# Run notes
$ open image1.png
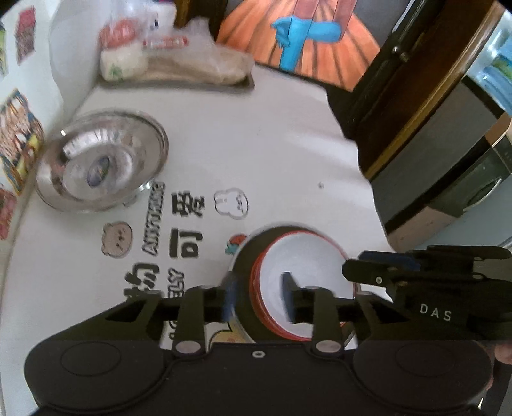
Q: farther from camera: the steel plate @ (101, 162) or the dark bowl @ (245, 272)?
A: steel plate
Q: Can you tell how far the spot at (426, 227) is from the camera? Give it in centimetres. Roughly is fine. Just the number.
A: 85
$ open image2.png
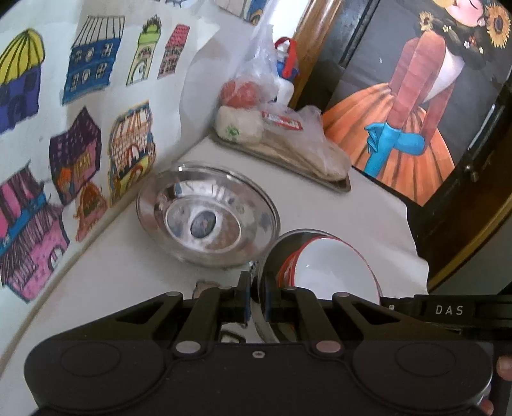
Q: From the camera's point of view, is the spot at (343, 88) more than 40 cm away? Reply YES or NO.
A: YES.
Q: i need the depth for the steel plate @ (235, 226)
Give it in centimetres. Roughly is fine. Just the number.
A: 29
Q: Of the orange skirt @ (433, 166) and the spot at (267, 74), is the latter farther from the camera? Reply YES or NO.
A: NO.
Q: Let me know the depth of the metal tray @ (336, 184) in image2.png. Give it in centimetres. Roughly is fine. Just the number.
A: 47
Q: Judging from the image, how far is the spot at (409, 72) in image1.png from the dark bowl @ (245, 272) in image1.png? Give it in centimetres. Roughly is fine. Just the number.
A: 106
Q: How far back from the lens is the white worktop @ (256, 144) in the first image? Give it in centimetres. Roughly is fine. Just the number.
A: 35
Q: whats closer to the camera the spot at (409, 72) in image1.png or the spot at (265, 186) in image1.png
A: spot at (265, 186) in image1.png
